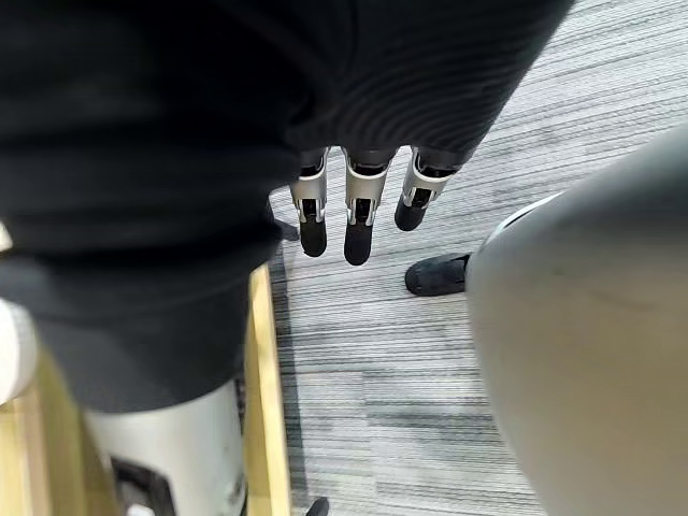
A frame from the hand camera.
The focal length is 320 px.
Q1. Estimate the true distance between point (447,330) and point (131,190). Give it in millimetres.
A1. About 550 millimetres, straight-line.

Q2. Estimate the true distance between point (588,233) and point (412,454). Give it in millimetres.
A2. About 553 millimetres, straight-line.

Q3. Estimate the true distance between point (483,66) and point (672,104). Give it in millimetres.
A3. About 611 millimetres, straight-line.

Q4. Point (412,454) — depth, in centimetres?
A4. Roughly 54.9 centimetres from the viewpoint.

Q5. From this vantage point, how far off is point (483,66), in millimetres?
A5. About 60 millimetres from the camera.

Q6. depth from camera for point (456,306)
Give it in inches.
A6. It's 20.9 inches away.

